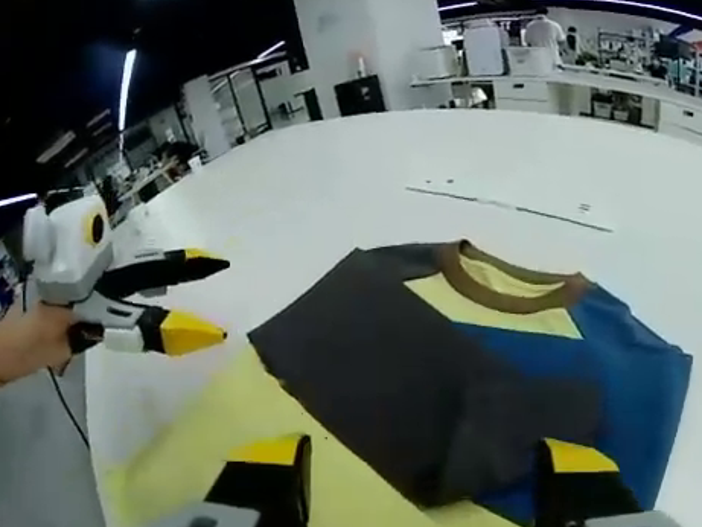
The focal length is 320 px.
As seen in the photo, which lies farther from the camera: the pale yellow template sheet near (203, 465) or the spot at pixel (239, 125)?
The spot at pixel (239, 125) is the more distant one.
As seen in the photo, which lies farther from the camera: the spot at pixel (661, 226) or the spot at pixel (619, 319)?
The spot at pixel (661, 226) is the more distant one.
As seen in the photo, which lies farther from the camera: the spot at pixel (503, 63) or the spot at pixel (395, 148)?
The spot at pixel (503, 63) is the more distant one.
As seen in the photo, which lies farther from the camera: the spot at pixel (317, 84) or the spot at pixel (245, 402)?
The spot at pixel (317, 84) is the more distant one.
What distance separates the spot at pixel (245, 402) from the pale yellow template sheet near (203, 465)? Roughly is fine.
I'd say 7 centimetres.
How far is the spot at pixel (503, 63) to the spot at pixel (661, 226)? Roughly is fine.
Estimated: 221 centimetres.
